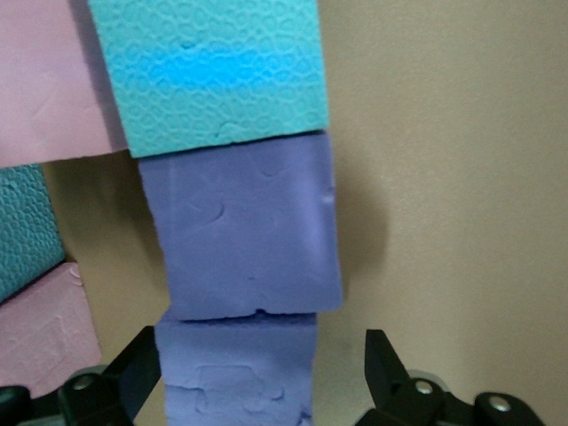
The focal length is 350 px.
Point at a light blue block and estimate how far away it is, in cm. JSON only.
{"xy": [208, 73], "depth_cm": 9.2}
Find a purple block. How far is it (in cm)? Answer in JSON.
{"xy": [243, 212], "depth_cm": 10.8}
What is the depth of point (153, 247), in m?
0.173
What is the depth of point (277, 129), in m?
0.096
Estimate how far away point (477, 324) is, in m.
0.179
